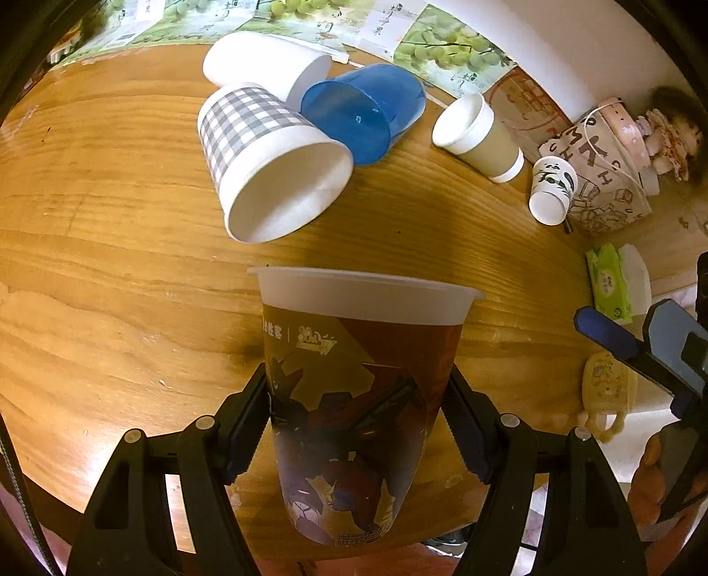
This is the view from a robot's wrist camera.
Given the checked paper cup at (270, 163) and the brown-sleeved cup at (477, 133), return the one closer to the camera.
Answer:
the checked paper cup
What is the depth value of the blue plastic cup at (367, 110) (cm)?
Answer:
13.9 cm
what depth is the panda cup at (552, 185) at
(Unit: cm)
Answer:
23.9 cm
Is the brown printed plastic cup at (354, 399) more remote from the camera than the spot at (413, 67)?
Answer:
no
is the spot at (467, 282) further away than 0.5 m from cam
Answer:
no
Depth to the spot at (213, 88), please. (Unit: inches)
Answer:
6.1 in
